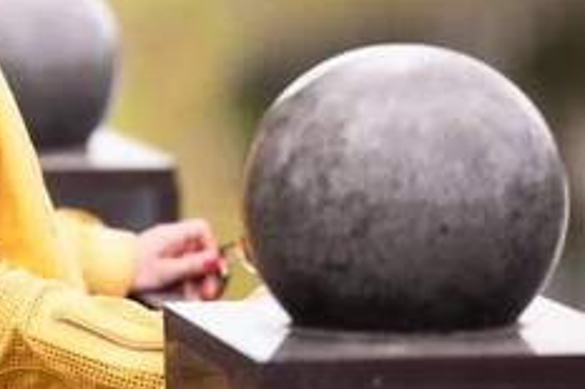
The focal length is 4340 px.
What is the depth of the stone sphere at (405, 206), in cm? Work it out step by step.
Endpoints: (242, 187), (569, 187)
Actual size: about 27.9 cm
Apparent size = 569 - 242 = 327 px
Depth = focal length * actual size / apparent size = 4340 * 27.9 / 327 = 370.3 cm
